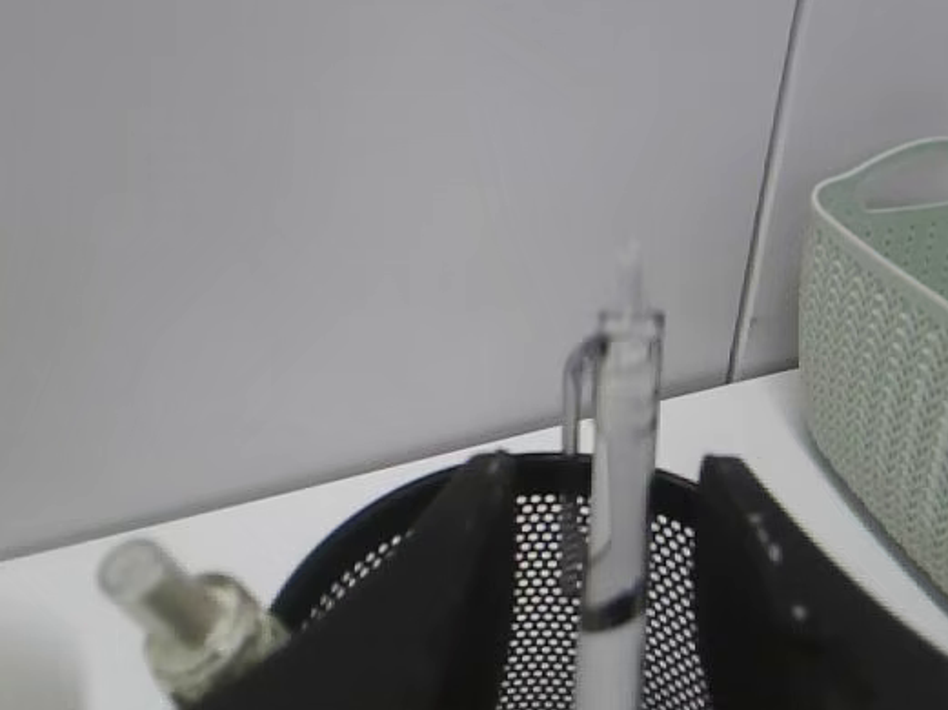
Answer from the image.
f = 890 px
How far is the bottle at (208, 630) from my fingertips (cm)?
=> approx 4.9 centimetres
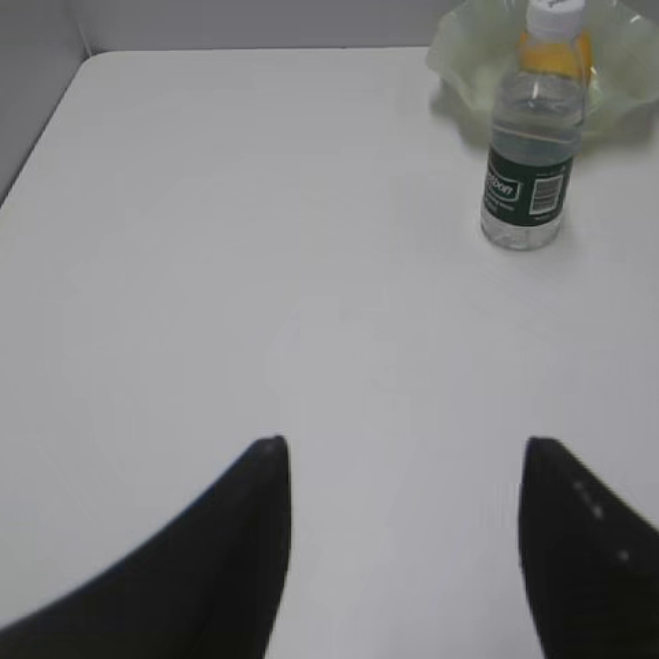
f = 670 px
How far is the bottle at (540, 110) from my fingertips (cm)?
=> approx 34.3 centimetres
